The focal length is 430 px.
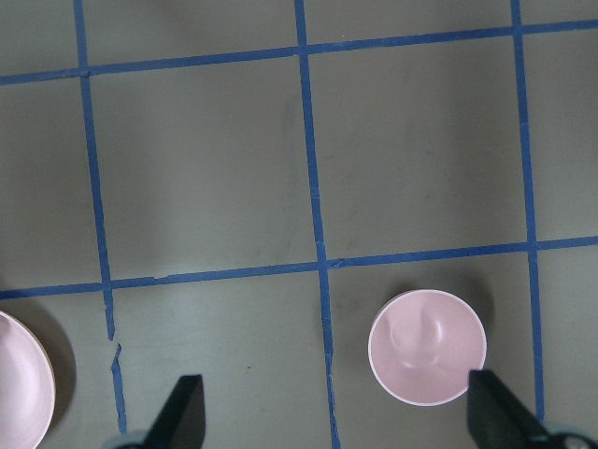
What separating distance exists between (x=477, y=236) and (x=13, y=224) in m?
0.520

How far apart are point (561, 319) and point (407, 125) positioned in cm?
27.9

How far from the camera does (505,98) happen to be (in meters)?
0.476

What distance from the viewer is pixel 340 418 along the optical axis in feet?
1.630

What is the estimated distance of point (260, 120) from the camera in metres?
0.478

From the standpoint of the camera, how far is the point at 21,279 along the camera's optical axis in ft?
1.600

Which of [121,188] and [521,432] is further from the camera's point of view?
[121,188]

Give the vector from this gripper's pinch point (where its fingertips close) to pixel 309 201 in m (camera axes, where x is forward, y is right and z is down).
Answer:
(0.322, -0.002, -0.085)

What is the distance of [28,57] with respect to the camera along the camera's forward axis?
1.558ft

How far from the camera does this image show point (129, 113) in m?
0.478

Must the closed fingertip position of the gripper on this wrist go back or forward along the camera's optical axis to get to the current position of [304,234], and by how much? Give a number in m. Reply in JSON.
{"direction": "forward", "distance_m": 0.324}

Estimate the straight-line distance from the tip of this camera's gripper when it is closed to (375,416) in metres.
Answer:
0.380

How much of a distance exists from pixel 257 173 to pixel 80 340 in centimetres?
27.5

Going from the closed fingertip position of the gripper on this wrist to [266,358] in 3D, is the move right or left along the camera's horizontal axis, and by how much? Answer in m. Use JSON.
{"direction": "left", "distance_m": 0.050}

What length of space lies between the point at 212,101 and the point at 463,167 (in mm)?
287

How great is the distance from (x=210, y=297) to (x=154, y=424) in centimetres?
38.0

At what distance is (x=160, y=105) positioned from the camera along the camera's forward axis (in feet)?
1.567

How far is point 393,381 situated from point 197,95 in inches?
14.70

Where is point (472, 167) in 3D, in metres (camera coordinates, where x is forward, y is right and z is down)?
(0.480, 0.190, -0.064)

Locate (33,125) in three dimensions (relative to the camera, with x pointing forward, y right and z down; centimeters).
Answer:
(47.9, -29.6, -11.1)

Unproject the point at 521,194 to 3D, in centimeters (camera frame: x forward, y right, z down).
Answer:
(48.1, 24.6, -3.5)

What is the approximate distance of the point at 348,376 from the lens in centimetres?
49.4

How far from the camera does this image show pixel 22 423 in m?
0.490

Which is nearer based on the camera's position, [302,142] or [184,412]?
[184,412]

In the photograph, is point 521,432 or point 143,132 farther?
point 143,132
